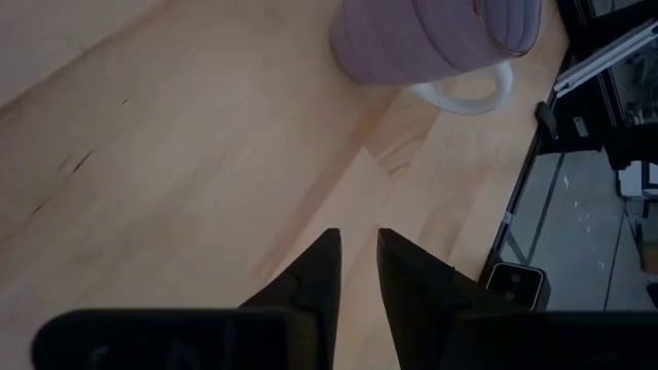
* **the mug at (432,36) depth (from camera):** 7.2 inches.
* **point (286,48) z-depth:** 8.3 inches.
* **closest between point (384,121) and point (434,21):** Point (434,21).
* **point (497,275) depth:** 12.8 inches.
